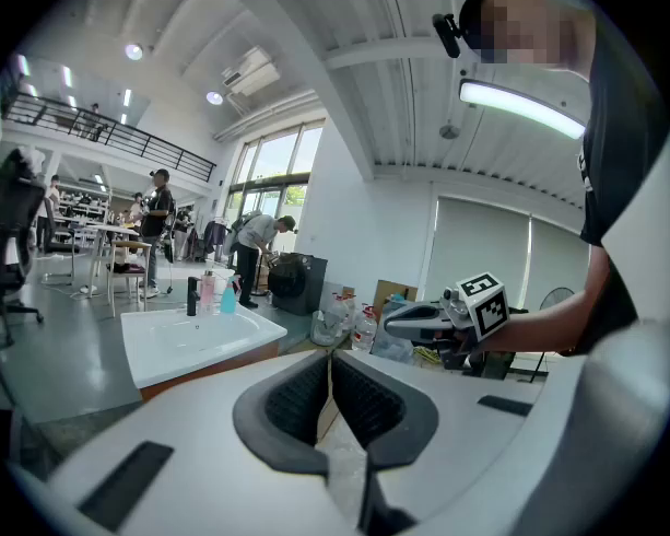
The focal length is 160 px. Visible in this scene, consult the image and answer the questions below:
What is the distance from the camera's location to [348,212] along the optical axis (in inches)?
119.79

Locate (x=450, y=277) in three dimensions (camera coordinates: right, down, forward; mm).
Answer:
(1890, 146, 2389)

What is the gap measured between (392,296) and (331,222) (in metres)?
1.782

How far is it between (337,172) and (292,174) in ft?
4.577

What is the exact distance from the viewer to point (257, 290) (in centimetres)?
308.4

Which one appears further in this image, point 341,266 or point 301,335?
point 341,266

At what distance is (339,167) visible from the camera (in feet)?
10.345

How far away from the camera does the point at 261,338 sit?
2.146 feet

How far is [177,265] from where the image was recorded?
134.56 inches

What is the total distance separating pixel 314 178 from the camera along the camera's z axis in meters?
3.359

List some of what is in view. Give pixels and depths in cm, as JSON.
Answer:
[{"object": "teal spray bottle", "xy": [230, 295], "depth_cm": 79.9}]

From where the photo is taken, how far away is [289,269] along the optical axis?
8.032 feet

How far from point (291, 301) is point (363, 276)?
130.7cm

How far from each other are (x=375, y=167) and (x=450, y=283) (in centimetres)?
245.3

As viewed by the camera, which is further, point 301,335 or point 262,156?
point 262,156

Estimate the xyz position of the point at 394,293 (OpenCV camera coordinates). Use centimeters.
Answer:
(98.7, 42.8, 265.8)

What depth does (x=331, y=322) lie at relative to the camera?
182.3cm

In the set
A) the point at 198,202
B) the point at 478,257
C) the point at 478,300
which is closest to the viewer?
the point at 478,300
